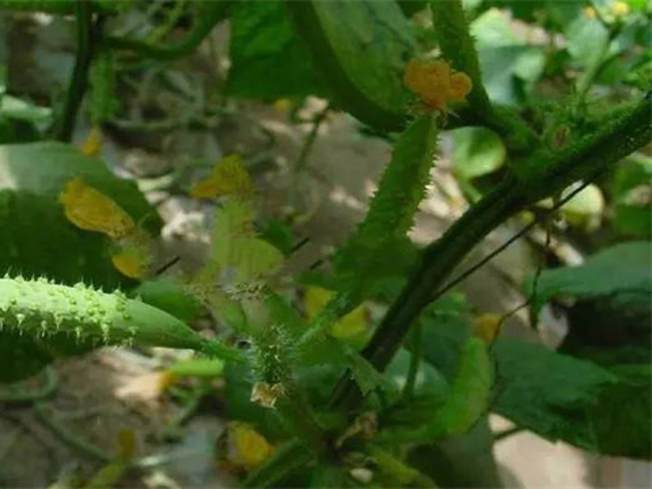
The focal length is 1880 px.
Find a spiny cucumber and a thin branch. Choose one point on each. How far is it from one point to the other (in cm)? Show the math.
Spiny cucumber: pixel (68, 311), depth ≈ 47.6 cm
Thin branch: pixel (493, 216), depth ≈ 54.1 cm
Gap across the image ≈ 11.9 cm
Depth gap = 54.1 − 47.6 = 6.5 cm
Distance = √(gap across the image² + depth gap²) = √(11.9² + 6.5²) = 13.6 cm
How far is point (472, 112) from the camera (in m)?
0.532
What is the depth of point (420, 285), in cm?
56.2
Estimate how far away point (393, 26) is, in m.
0.615
